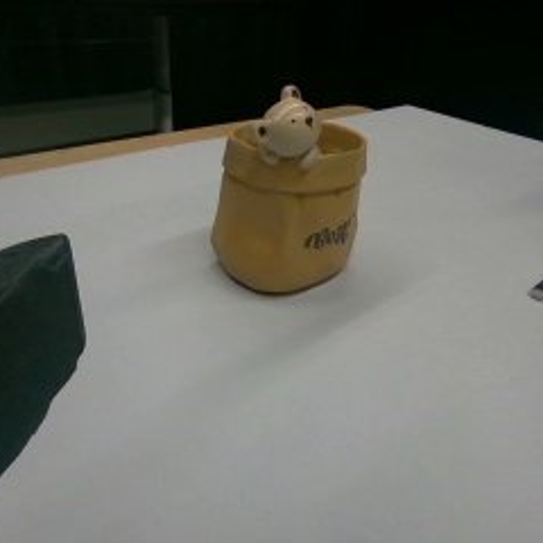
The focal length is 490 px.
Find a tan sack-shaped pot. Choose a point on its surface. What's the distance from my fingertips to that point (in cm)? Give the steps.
Where the fingertips would meet: at (326, 280), depth ≈ 11.2 cm
Tan sack-shaped pot: at (283, 225), depth ≈ 25.0 cm
Ahead = object depth - fingertip depth = 25.0 - 11.2 = 13.8 cm
Right of the fingertips ≈ -0.9 cm
Down from the fingertips ≈ -2.6 cm
Total distance = √(ahead² + right² + down²) = √(13.8² + (-0.9)² + (-2.6)²) = 14.1 cm
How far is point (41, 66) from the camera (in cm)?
173.2
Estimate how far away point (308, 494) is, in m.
0.170
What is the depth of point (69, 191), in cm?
37.5
